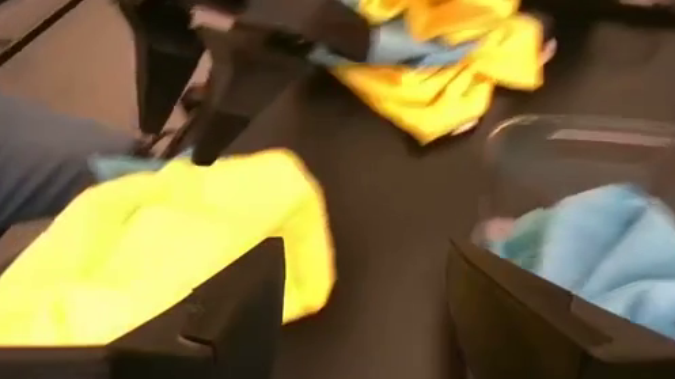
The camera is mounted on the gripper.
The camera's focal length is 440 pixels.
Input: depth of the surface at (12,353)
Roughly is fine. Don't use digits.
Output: three centimetres
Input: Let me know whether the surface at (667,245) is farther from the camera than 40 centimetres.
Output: no
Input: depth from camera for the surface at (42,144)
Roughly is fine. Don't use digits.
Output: seventy-one centimetres
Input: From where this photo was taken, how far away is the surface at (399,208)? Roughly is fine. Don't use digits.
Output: thirty-seven centimetres
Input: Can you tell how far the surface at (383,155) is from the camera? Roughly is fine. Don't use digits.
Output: forty-one centimetres
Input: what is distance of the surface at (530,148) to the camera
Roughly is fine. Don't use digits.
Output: forty-one centimetres
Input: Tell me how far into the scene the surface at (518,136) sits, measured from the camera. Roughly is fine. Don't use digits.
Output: forty-two centimetres
